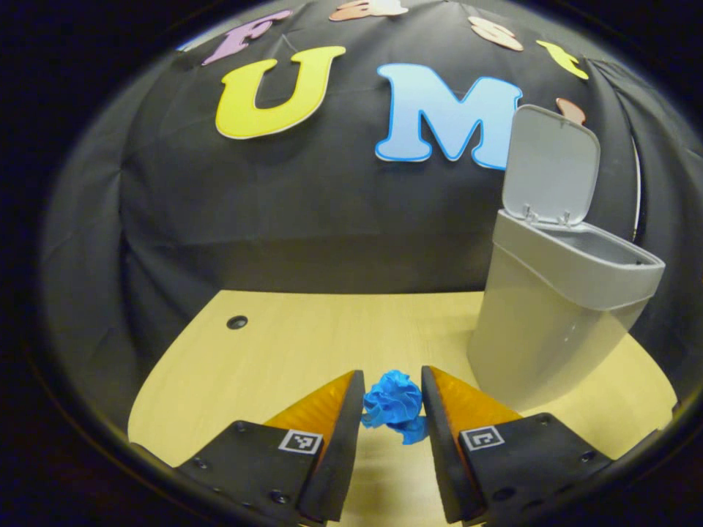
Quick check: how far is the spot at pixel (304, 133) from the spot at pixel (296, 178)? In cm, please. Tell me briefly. I'd say 12.4 cm.
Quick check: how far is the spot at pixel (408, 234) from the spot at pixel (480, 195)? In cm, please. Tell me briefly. I'd say 18.7 cm.
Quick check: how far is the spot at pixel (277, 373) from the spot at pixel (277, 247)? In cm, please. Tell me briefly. I'd say 34.3 cm.
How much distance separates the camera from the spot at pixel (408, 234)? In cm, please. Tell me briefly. I'd say 50.8 cm.
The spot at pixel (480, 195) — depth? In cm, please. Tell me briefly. 41.2 cm or so.
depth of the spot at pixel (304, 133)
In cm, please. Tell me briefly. Roughly 45.1 cm.
